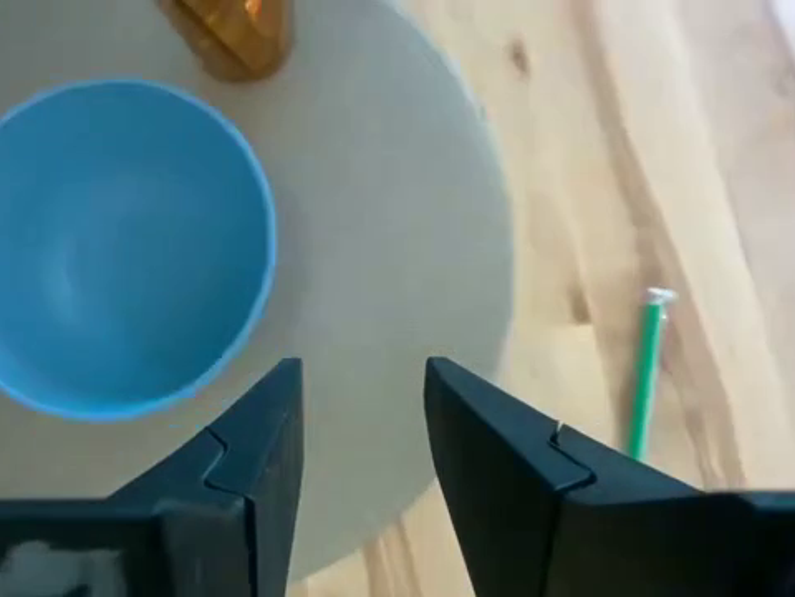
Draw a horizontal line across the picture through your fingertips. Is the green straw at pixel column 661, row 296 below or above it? above
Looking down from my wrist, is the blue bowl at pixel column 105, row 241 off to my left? yes
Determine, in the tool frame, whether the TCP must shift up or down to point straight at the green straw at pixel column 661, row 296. down
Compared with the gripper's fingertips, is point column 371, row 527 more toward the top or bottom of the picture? bottom
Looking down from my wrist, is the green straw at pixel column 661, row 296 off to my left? no
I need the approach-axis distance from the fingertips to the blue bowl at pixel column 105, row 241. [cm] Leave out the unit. 18.5
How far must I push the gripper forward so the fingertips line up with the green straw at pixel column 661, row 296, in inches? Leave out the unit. 6.8
